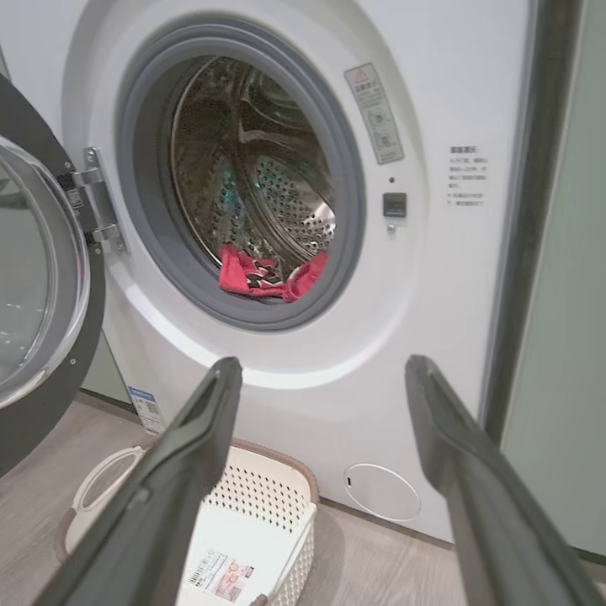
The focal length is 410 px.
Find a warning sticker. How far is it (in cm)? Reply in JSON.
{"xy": [364, 78], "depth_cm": 35.7}
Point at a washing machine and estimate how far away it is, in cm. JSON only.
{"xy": [337, 124], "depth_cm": 38.4}
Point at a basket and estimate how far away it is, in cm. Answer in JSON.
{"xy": [251, 544], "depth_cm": 63.9}
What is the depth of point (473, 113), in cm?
31.8
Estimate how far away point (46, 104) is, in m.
0.524
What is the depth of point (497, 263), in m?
0.369
